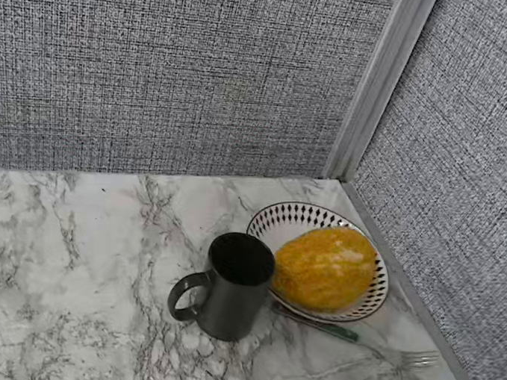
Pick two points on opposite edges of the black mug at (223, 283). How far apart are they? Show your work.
Real span ≈ 12.0 cm
Edge pixels: (201, 329), (248, 235)
Apparent span = √((248 − 201)² + (329 − 235)²) = 105 px
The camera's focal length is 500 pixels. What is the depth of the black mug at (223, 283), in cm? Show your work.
Distance = focal length × real span ÷ apparent span = 500 × 12.0 ÷ 105 = 57.1 cm
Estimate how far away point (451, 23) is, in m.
0.75
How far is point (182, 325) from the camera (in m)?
0.61
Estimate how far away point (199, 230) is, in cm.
74.6
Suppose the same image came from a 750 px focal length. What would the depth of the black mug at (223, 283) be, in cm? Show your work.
Distance = focal length × real span ÷ apparent span = 750 × 12.0 ÷ 105 = 85.7 cm
